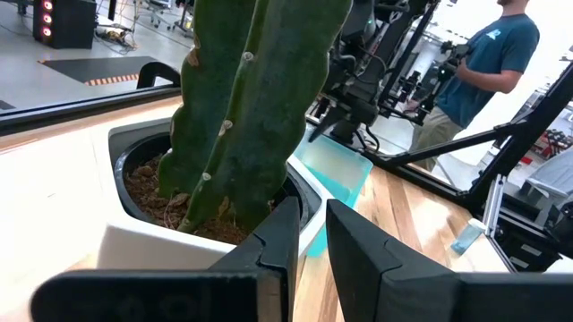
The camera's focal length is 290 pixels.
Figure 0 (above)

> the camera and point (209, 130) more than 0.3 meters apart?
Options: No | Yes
No
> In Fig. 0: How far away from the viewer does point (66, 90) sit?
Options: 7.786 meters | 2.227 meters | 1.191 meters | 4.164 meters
2.227 meters
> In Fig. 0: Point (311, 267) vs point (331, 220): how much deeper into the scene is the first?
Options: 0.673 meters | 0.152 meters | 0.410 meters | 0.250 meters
0.250 meters
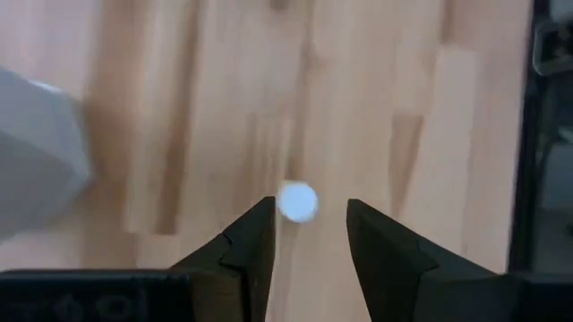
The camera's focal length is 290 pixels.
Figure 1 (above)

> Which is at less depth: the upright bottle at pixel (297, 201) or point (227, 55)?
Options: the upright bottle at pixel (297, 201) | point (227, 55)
the upright bottle at pixel (297, 201)
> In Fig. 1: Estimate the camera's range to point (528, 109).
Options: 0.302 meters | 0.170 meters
0.302 meters
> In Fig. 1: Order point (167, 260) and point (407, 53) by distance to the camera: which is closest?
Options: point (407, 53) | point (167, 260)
point (167, 260)
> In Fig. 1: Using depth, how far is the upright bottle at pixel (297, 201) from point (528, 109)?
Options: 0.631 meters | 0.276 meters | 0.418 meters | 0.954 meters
0.276 meters
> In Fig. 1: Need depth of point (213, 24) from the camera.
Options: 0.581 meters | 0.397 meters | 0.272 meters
0.272 meters
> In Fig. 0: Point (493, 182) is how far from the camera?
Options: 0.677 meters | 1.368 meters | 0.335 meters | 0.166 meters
0.677 meters
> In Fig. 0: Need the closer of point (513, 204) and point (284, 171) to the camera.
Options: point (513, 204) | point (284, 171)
point (284, 171)
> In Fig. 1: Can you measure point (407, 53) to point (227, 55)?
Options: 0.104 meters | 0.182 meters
0.182 meters
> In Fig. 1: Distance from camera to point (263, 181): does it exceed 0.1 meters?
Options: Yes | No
Yes
